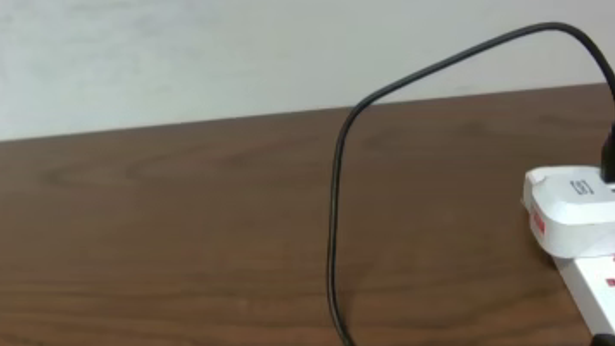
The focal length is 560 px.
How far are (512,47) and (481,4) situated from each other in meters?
0.058

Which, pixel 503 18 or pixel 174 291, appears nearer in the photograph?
pixel 174 291

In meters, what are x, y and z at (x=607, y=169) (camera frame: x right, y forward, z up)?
(0.172, 0.328, 0.002)

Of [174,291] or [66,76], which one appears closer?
[174,291]

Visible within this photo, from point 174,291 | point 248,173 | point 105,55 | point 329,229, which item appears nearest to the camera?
point 174,291

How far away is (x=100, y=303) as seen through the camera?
37.8 centimetres

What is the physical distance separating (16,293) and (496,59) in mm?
501

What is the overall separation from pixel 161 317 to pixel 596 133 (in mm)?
389

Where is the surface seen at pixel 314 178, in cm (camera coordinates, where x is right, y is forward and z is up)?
(0.5, 48.8, -0.5)

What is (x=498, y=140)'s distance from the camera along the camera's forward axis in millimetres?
501

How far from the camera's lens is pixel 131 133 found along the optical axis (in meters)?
0.635

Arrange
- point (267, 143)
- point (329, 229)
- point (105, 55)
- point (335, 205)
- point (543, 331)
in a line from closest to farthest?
point (543, 331), point (329, 229), point (335, 205), point (267, 143), point (105, 55)

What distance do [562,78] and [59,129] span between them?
567 millimetres

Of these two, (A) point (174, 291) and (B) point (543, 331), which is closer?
(B) point (543, 331)

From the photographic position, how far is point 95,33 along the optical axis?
0.593 m

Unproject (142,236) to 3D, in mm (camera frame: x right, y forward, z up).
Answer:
(-134, 445, -52)

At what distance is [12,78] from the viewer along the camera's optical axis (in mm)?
623

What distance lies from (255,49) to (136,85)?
5.56 inches

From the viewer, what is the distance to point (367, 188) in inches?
18.18

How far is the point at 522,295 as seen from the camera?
0.333m

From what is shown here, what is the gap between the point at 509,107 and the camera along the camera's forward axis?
0.557 metres

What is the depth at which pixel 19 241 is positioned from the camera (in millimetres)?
463

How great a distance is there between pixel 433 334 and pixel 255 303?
11.2 cm
